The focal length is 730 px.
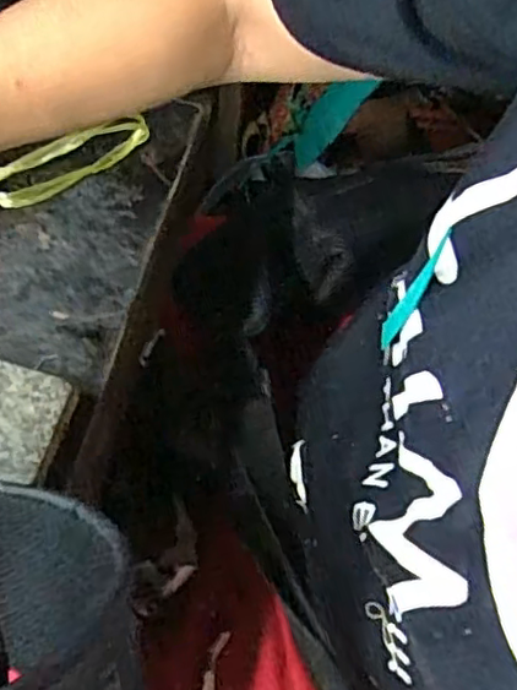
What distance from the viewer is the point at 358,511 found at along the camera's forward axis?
1.145 ft

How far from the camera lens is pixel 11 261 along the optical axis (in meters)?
0.39

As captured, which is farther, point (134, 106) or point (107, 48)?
point (134, 106)

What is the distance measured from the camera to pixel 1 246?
0.39 m

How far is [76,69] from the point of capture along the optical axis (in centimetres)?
32.4

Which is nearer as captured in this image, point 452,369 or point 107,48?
point 452,369

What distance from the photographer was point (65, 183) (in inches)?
15.79

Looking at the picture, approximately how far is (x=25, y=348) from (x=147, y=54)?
0.16 m

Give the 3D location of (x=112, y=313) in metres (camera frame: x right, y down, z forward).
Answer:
(-0.077, -0.018, 0.381)

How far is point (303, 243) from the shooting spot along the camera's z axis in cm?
50.5

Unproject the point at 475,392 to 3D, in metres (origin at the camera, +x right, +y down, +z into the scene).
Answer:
(0.077, 0.015, 0.273)

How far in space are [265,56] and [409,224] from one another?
7.38 inches

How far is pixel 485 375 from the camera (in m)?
0.27

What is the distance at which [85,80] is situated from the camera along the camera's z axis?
0.33 metres

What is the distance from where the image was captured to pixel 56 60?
319 mm

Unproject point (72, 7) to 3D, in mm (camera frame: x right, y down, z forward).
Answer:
(-87, -157, 316)

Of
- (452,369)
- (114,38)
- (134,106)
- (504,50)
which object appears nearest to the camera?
(504,50)

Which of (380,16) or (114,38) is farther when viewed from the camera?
(114,38)

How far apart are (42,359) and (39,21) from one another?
16.6 centimetres

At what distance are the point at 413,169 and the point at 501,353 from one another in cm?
29.9

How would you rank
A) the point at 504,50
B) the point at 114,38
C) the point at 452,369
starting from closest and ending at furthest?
the point at 504,50
the point at 452,369
the point at 114,38

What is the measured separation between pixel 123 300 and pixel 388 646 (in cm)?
20.0

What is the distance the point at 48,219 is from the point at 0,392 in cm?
10.4
